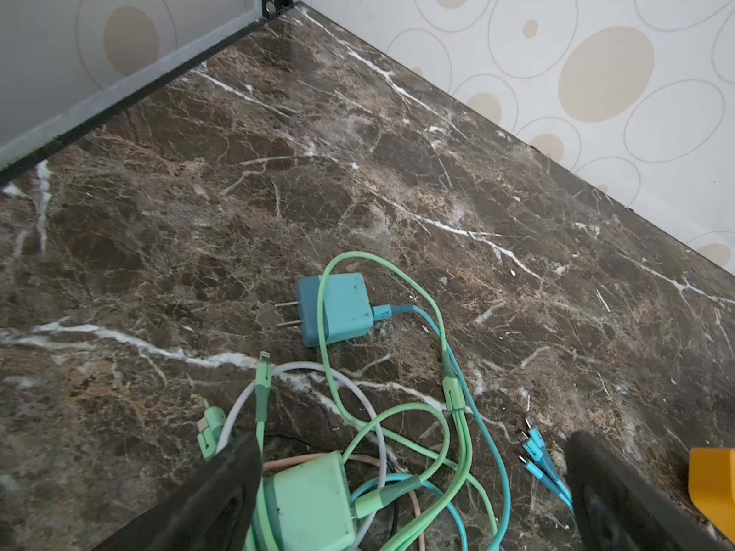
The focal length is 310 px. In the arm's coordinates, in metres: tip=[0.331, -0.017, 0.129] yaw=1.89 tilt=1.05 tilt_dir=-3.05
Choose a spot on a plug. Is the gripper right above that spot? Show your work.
Plug: at (349, 314)
Where the gripper would land: (347, 465)
Error right in the image ~ -0.006 m
Error up in the image ~ 0.083 m
Image right, in the arm's axes = (cos(yaw), sin(yaw)) = (cos(1.89), sin(1.89)) = (-0.314, 0.949)
Image up, in the arm's axes = (-sin(yaw), cos(yaw)) = (-0.949, -0.314)
Move = error right * image right + error up * image up = -0.006 * (-0.314, 0.949) + 0.083 * (-0.949, -0.314) = (-0.077, -0.032) m
Target = tip + move = (0.331, -0.017) + (-0.077, -0.032) = (0.254, -0.049) m
Distance to move = sqrt((-0.077)**2 + (-0.032)**2) = 0.083 m
Lined up (within 0.02 m)? 0.083 >= 0.02, so no
